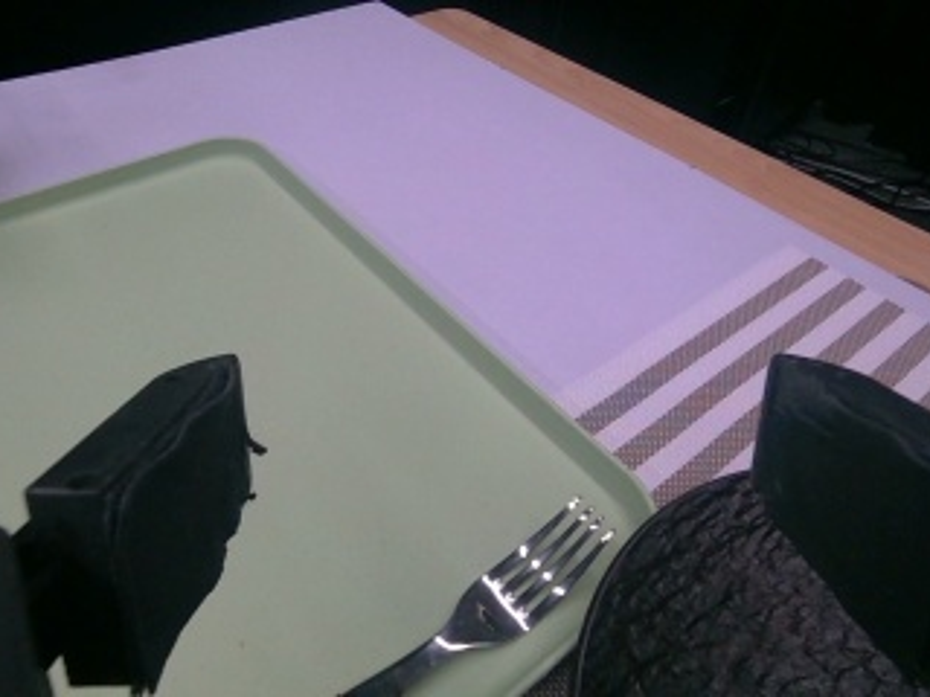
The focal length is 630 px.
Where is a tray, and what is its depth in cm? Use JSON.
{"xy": [15, 312], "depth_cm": 31.9}
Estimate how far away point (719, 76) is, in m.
1.544
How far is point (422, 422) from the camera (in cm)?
27.7
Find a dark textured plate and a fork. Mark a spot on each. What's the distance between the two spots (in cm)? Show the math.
Dark textured plate: pixel (716, 617), depth ≈ 21.0 cm
Fork: pixel (518, 590), depth ≈ 22.4 cm
Gap in the image plane ≈ 6.4 cm
Depth gap = 22.4 - 21.0 = 1.4 cm
Distance = √(gap in the image plane² + depth gap²) = √(6.4² + 1.4²) = 6.6 cm
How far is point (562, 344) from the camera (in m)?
0.316
